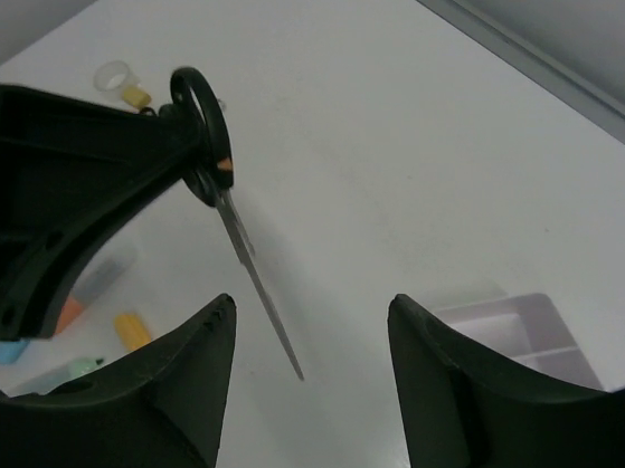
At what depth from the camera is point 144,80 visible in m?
0.572

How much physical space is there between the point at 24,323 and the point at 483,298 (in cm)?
35.7

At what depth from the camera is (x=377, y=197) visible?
18.13 inches

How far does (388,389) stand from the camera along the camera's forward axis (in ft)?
1.273

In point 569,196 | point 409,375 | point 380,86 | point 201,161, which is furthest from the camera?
point 380,86

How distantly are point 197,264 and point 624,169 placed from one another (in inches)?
17.48

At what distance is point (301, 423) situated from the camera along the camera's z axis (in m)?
0.388

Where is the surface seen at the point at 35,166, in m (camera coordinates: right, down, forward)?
(-0.118, -0.029, 0.188)

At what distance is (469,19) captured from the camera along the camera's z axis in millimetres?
549

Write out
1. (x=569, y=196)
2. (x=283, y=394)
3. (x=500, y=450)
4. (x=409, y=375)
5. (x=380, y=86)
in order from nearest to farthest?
(x=500, y=450) → (x=409, y=375) → (x=283, y=394) → (x=569, y=196) → (x=380, y=86)

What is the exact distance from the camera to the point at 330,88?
1.717ft

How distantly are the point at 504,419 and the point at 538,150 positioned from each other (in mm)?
461

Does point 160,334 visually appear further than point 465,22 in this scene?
No

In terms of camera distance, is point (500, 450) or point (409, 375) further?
point (409, 375)

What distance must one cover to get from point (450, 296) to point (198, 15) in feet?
1.637

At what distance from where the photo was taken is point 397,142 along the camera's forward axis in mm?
482

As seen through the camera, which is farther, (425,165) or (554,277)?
(425,165)

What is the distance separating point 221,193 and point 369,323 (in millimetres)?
243

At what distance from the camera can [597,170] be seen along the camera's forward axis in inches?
17.14

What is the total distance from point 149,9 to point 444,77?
1.392ft

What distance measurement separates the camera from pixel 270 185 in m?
0.485

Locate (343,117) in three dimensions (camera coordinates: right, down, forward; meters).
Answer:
(0.036, -0.133, 0.505)

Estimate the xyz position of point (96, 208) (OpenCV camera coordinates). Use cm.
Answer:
(-9.4, -1.1, 19.2)
